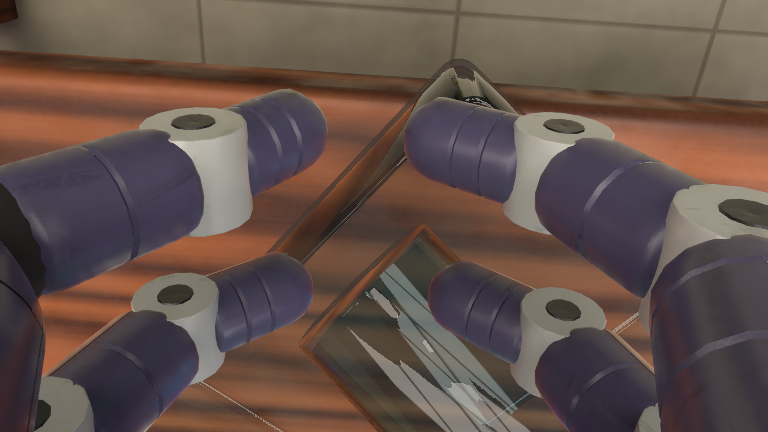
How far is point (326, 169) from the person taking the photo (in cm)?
35.3

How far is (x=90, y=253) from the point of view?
0.121 m

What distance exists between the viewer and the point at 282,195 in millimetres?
362

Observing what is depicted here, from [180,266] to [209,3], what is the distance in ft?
2.540

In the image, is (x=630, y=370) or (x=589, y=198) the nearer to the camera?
(x=589, y=198)

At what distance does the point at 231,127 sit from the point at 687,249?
4.11 inches

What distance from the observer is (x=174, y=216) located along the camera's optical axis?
13.5 cm

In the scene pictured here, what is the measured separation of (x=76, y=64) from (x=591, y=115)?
29.9 cm

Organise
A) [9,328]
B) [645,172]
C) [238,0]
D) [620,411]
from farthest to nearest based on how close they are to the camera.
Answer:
1. [238,0]
2. [620,411]
3. [645,172]
4. [9,328]

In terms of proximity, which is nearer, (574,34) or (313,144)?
(313,144)

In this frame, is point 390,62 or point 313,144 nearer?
point 313,144

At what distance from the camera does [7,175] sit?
11.5cm

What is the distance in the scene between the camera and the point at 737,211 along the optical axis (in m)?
0.112

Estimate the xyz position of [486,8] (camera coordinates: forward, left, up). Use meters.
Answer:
(1.022, -0.177, 0.359)

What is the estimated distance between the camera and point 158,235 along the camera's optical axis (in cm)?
13.4

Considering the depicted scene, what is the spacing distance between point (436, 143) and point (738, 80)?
1.124 meters

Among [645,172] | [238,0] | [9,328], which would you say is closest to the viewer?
[9,328]

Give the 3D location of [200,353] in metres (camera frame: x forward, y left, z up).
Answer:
(0.181, 0.056, -0.042)

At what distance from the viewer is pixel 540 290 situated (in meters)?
0.192

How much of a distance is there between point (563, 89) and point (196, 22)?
0.851 metres

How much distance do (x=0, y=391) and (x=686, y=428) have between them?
8.8 centimetres

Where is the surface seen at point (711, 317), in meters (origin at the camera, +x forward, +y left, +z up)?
(0.088, -0.049, -0.015)

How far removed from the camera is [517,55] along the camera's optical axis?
105.9 cm
